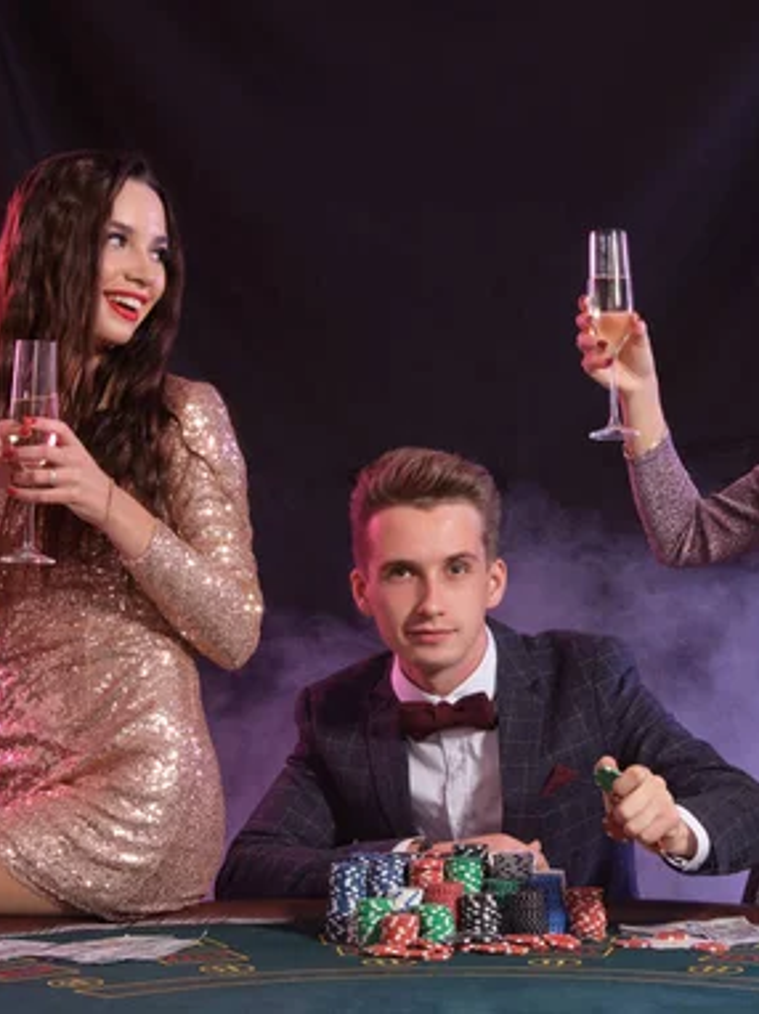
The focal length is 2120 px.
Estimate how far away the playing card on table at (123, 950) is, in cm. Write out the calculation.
Edges: (48, 955), (197, 943)
Physical span ≈ 19.1 cm
Span in pixels = √((197 − 48)² + (955 − 943)²) = 149 px
Distance = focal length × physical span / span in pixels = 2120 × 19.1 / 149 = 271.8 cm
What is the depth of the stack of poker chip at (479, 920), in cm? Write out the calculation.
Edges: (479, 892), (479, 942)
Physical span ≈ 6.5 cm
Span in pixels = 942 − 892 = 50 px
Distance = focal length × physical span / span in pixels = 2120 × 6.5 / 50 = 275.6 cm
